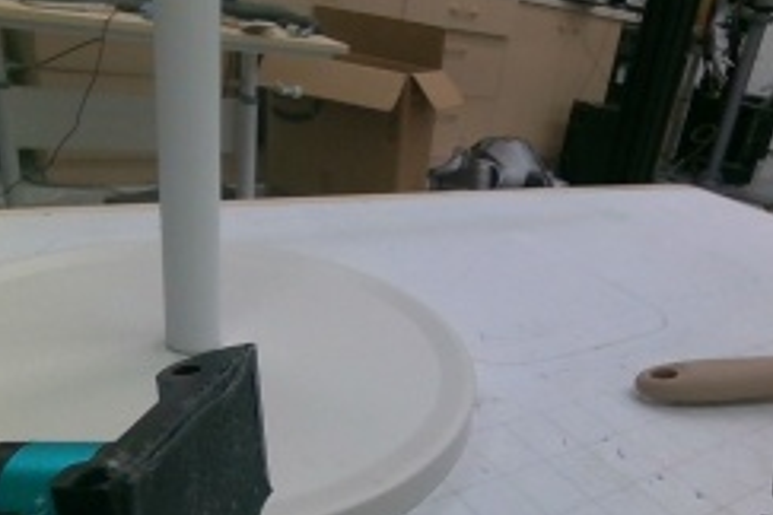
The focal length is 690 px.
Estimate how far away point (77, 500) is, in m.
0.063
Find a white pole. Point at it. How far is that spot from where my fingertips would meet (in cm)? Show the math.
Where the fingertips would meet: pixel (514, 398), depth: about 11.4 cm
White pole: pixel (198, 125), depth: about 21.5 cm
Forward = object depth - fingertip depth = 21.5 - 11.4 = 10.1 cm
Right of the fingertips: about -9.0 cm
Down from the fingertips: about -7.8 cm
Straight-line distance = sqrt(forward^2 + right^2 + down^2) = sqrt(10.1^2 + (-9.0)^2 + (-7.8)^2) = 15.6 cm
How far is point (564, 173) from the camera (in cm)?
330.6
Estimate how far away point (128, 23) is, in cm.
129.4
